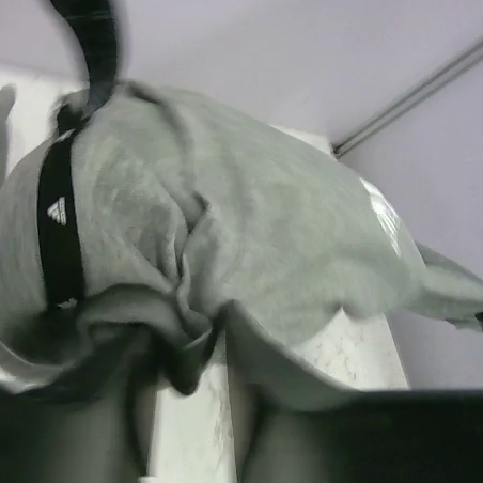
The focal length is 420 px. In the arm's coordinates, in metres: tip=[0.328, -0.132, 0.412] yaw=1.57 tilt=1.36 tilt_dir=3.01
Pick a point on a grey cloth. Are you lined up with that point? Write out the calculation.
Grey cloth: pixel (208, 208)
Going straight down, the gripper lands at: (190, 310)
Gap right in the picture ≈ -0.005 m (measured parallel to the ground, though from here the point appears right of the landing spot)
Gap up in the picture ≈ 0.029 m
Picture right, in the arm's axes = (cos(yaw), sin(yaw)) = (cos(1.57), sin(1.57)) = (0.001, 1.000)
Picture up, in the arm's axes = (-sin(yaw), cos(yaw)) = (-1.000, 0.001)
Move = gap right · picture right + gap up · picture up = -0.005 · (0.001, 1.000) + 0.029 · (-1.000, 0.001) = (-0.029, -0.005) m
Goal = tip + move = (0.328, -0.132) + (-0.029, -0.005) = (0.299, -0.137) m
Length of the move = √((-0.029)² + (-0.005)²) = 0.029 m
Lined up (within 0.02 m)? 0.029 ≥ 0.02, so no
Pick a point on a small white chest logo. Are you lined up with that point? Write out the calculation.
Small white chest logo: pixel (57, 211)
Going straight down, the gripper lands at: (190, 310)
Gap right in the picture ≈ -0.051 m
Gap up in the picture ≈ 0.024 m
Picture right, in the arm's axes = (cos(yaw), sin(yaw)) = (cos(1.57), sin(1.57)) = (0.001, 1.000)
Picture up, in the arm's axes = (-sin(yaw), cos(yaw)) = (-1.000, 0.001)
Move = gap right · picture right + gap up · picture up = -0.051 · (0.001, 1.000) + 0.024 · (-1.000, 0.001) = (-0.024, -0.051) m
Goal = tip + move = (0.328, -0.132) + (-0.024, -0.051) = (0.304, -0.183) m
Length of the move = √((-0.024)² + (-0.051)²) = 0.056 m
Lined up (within 0.02 m)? 0.056 ≥ 0.02, so no
